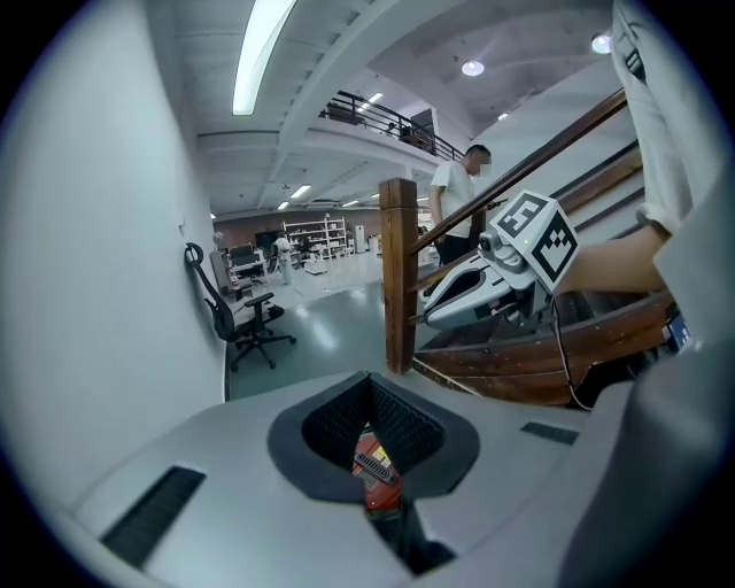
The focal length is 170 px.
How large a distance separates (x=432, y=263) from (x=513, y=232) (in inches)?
195.08

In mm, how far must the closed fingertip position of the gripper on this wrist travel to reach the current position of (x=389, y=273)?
923

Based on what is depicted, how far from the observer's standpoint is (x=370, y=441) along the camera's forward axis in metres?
0.47

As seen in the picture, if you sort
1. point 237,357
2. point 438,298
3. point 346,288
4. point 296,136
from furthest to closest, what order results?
point 346,288 > point 296,136 > point 237,357 > point 438,298

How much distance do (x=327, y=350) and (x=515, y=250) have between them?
1.64m

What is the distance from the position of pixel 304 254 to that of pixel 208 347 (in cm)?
463.0

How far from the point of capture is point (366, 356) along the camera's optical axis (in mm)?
1473

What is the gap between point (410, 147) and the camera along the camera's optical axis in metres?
2.97

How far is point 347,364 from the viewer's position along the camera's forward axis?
1.39 m

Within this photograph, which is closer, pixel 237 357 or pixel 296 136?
pixel 237 357

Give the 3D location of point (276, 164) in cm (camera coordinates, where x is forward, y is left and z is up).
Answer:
(249.6, 162.7, 225.5)

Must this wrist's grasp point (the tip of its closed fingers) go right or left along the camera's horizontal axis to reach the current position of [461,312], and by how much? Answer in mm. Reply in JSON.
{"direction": "right", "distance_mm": 94}

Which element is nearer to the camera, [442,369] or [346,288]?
[442,369]

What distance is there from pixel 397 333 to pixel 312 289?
2.91m

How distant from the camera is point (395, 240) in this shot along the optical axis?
2.962 feet

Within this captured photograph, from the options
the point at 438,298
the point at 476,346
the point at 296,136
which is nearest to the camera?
the point at 438,298

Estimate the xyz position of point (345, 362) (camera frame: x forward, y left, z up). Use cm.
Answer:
(141.2, 18.9, -61.3)

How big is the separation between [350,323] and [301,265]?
13.222 feet

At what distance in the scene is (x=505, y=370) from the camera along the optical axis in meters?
0.72

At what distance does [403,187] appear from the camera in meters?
0.80

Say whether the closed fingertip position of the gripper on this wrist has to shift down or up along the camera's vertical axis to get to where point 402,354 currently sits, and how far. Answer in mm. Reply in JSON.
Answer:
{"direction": "down", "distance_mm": 390}

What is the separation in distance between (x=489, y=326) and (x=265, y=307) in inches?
68.46

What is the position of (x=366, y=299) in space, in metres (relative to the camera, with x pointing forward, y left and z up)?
(2.698, 0.005, -0.133)

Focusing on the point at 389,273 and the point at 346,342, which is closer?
the point at 389,273

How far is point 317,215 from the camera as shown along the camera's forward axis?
17.818 feet

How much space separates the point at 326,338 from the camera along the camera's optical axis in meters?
1.77

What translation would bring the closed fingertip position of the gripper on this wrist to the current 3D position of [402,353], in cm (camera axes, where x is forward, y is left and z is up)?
(103.7, -23.5, -37.9)
